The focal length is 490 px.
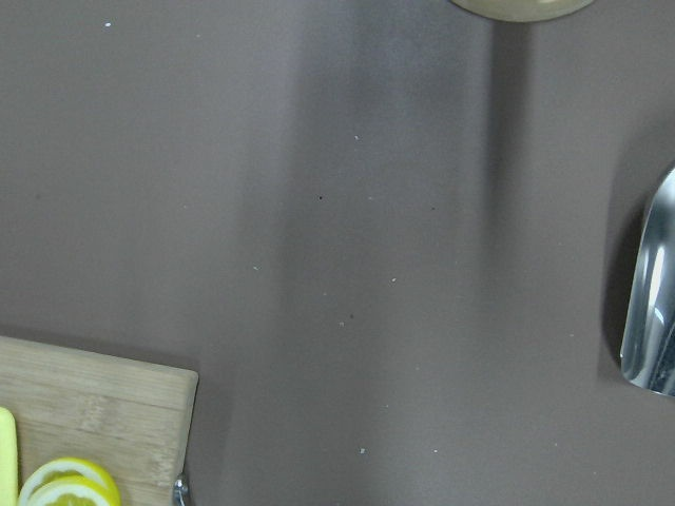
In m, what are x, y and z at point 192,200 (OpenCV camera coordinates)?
(-0.094, -0.033, 0.314)

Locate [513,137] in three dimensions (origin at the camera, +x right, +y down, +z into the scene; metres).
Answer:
(0.108, -0.071, 0.304)

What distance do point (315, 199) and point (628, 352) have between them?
0.201m

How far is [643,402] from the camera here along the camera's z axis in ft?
0.943

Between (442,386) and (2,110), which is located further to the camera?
(2,110)

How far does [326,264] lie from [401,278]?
47 mm

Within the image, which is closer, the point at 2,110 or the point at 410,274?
the point at 410,274

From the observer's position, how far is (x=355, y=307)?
11.90 inches

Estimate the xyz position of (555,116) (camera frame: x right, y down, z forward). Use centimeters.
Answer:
(13.4, -8.4, 30.3)

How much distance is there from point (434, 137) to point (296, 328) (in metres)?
0.147

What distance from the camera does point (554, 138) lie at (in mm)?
302

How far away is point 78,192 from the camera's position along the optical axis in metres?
0.319

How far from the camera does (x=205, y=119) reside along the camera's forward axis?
317 mm

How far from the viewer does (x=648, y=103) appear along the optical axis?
30.0 cm

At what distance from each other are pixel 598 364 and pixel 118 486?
0.292 m

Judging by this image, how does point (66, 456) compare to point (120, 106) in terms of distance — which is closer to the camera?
point (66, 456)

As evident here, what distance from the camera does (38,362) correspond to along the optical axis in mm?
294

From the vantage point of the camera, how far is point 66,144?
1.057ft

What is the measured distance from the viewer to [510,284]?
29.7 centimetres

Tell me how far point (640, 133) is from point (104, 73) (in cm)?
34.5

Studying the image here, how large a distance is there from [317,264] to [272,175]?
64 millimetres
